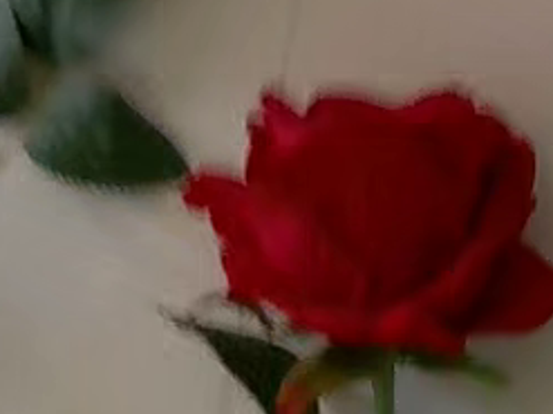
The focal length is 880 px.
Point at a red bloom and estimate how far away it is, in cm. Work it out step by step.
Pixel: (424, 224)
Endpoints: (214, 226), (525, 222)
Size in pixels = sqrt((525 - 214)^2 + (226 - 222)^2) = 311 px
Real size ≈ 7.2 cm
Depth = focal length * real size / size in pixels = 880 * 7.2 / 311 = 20.4 cm
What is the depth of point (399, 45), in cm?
25.8
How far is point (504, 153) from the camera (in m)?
0.198
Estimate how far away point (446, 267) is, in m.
0.191
